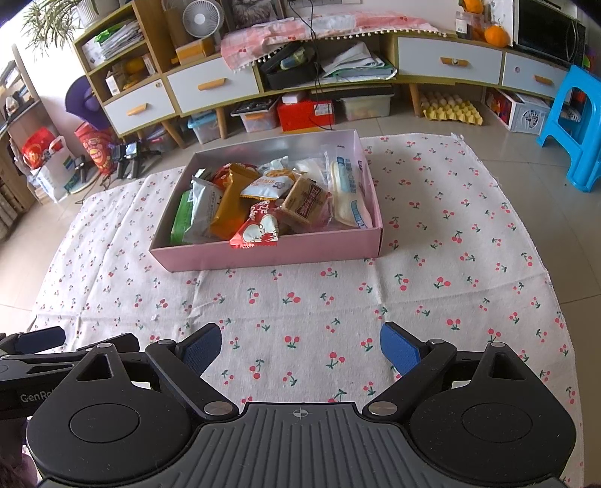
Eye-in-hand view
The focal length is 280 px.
farther from viewpoint pixel <262, 395> vs pixel <133, 277>	pixel <133, 277>
pixel <299, 219> to pixel <432, 309> dist (mm)	150
pixel <393, 185> depth beyond pixel <432, 309> (mm)	107
range to pixel <69, 261> (mm)	378
pixel <133, 277> distance from pixel <69, 261> (mm)	209
